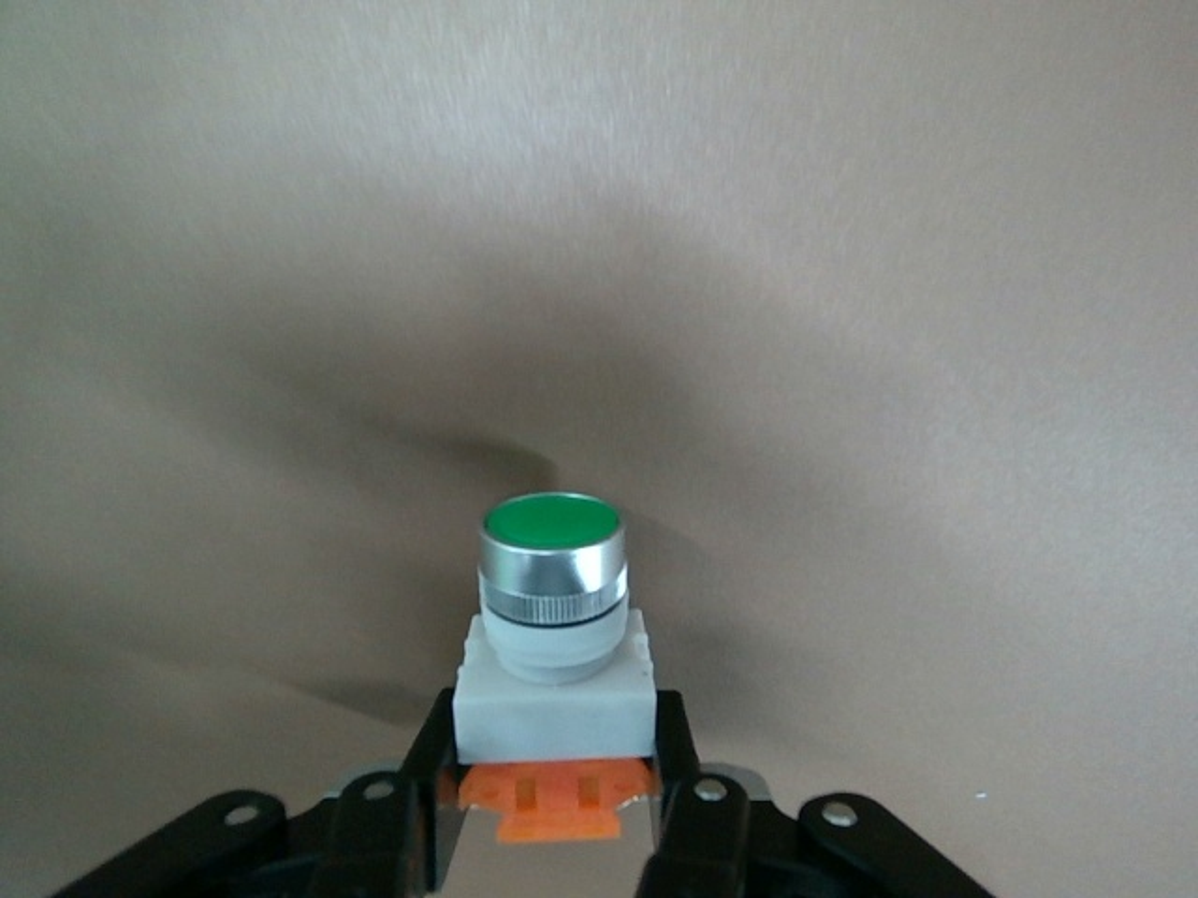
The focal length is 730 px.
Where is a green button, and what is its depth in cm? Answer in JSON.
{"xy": [543, 519], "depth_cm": 13.3}
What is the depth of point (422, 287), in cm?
13.2
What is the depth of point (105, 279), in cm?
12.6
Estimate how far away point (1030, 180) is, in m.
0.138
